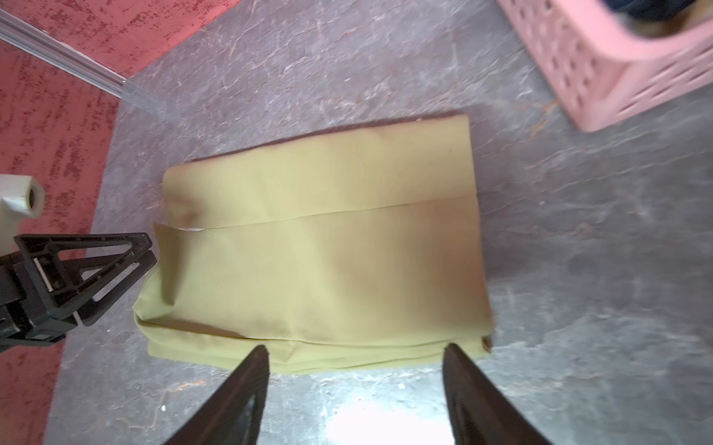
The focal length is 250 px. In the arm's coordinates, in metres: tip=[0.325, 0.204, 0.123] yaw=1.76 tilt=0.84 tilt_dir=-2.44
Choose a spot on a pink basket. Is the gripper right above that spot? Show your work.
Pink basket: pixel (612, 73)
Going straight down, the gripper lands at: (421, 325)
Gap right in the image ≈ 0.108 m
Gap up in the image ≈ 0.115 m
Image right, in the arm's axes = (cos(yaw), sin(yaw)) = (cos(1.76), sin(1.76)) = (-0.188, 0.982)
Image up, in the arm's axes = (-sin(yaw), cos(yaw)) = (-0.982, -0.188)
Move = gap right × image right + gap up × image up = 0.108 × (-0.188, 0.982) + 0.115 × (-0.982, -0.188) = (-0.133, 0.084) m
Goal = tip + move = (0.325, 0.204) + (-0.133, 0.084) = (0.192, 0.288) m
Distance to move = √((-0.133)² + 0.084²) = 0.157 m
Lined up (within 0.02 m)? 0.157 ≥ 0.02, so no
